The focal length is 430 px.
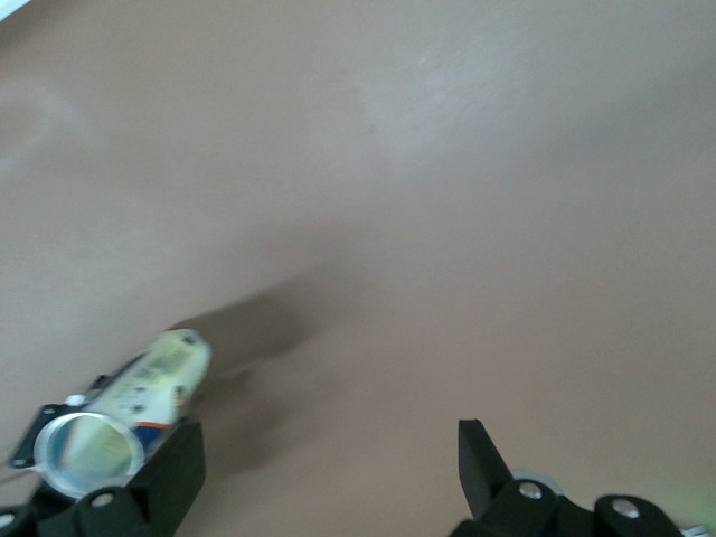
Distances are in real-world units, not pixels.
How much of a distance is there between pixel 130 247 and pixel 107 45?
0.220m

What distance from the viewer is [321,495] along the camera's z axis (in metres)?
0.593

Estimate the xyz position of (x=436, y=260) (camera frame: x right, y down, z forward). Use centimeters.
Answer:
(9.2, -1.2, 52.6)

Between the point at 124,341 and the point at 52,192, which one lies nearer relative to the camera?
the point at 52,192

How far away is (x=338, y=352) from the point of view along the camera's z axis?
1.796ft

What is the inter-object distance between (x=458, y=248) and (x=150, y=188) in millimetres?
367

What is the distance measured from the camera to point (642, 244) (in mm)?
532

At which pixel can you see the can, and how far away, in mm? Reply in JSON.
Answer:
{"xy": [135, 392], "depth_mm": 373}

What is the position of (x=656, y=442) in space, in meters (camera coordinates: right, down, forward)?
(0.410, 0.239, 0.595)

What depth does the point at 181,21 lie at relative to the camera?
0.459 meters

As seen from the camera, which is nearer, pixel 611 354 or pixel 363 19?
pixel 363 19

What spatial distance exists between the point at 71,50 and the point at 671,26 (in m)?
0.659

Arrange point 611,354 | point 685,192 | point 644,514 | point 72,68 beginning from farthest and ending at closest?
1. point 611,354
2. point 685,192
3. point 72,68
4. point 644,514

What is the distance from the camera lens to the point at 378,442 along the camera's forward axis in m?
0.578

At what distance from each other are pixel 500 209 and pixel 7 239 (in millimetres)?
579

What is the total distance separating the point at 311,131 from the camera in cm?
48.8

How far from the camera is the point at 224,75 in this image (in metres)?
0.472

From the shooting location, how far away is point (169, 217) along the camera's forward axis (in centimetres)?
50.2
